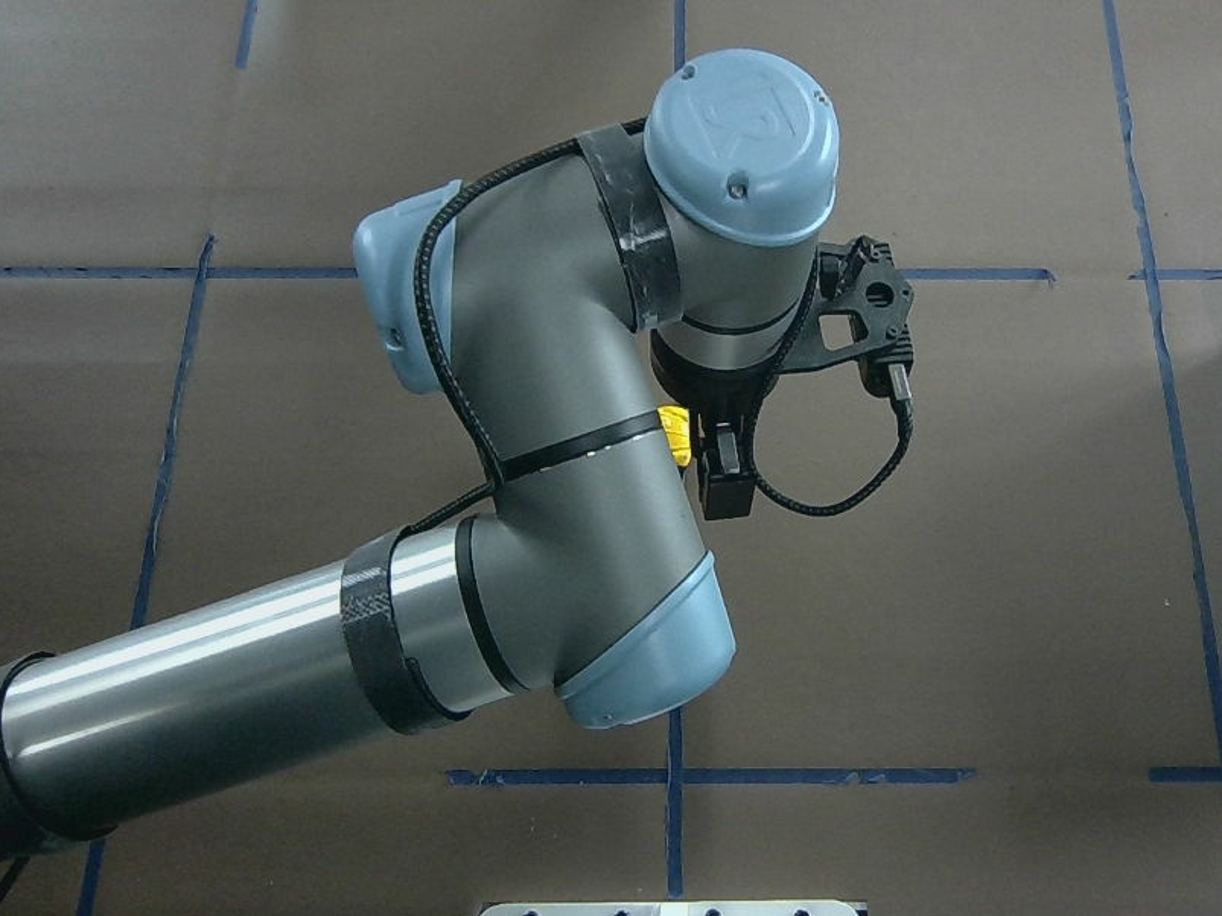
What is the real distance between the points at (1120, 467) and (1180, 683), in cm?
16.8
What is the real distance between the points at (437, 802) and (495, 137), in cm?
53.5
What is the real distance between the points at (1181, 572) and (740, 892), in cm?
40.6
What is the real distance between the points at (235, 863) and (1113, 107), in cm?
93.7
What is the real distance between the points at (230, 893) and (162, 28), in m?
0.748
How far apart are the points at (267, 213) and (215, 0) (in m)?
0.238
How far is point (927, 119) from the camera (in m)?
0.954
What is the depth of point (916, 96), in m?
0.970
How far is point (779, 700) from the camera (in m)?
0.777
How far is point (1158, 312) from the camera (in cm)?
89.2
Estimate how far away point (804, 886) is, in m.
0.733
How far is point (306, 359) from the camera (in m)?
0.864
